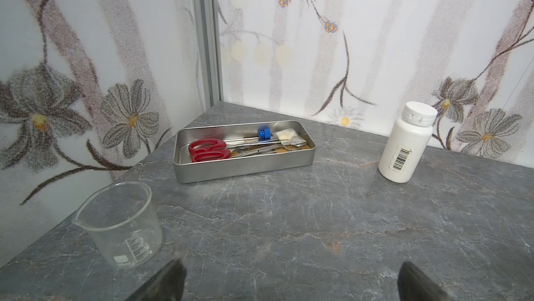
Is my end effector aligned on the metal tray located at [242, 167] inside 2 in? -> no
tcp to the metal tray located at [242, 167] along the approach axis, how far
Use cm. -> ~19.0 cm
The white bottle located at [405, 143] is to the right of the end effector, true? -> yes
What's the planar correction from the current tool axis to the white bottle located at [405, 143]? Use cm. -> 16.5 cm right / 4.4 cm down
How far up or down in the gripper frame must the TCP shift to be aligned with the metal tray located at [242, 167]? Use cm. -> 6.8 cm down
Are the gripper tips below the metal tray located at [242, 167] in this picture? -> yes
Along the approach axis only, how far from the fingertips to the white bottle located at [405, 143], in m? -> ~0.209 m
